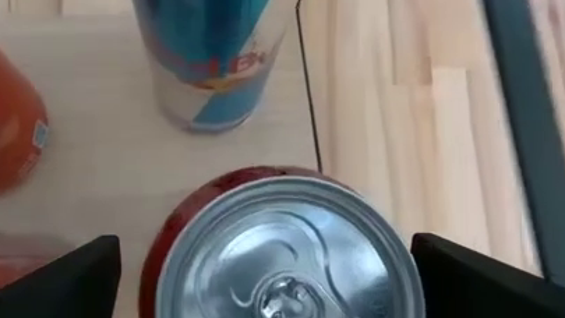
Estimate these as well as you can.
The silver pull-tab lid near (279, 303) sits 0.02 meters from the gripper's fingertips.
